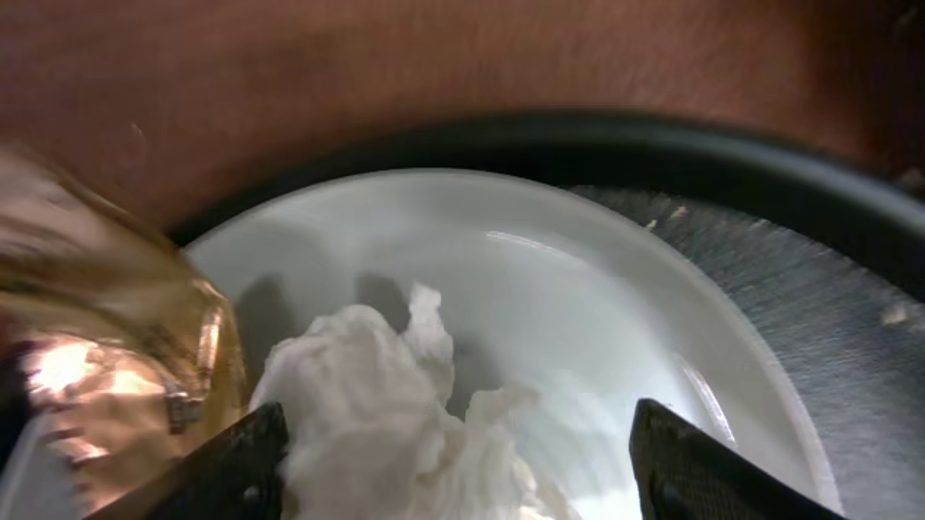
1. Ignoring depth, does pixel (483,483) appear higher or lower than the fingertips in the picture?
lower
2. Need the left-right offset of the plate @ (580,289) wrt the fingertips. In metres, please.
0.035m right
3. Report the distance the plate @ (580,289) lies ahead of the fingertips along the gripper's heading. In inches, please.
1.9in
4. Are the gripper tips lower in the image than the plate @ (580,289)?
yes
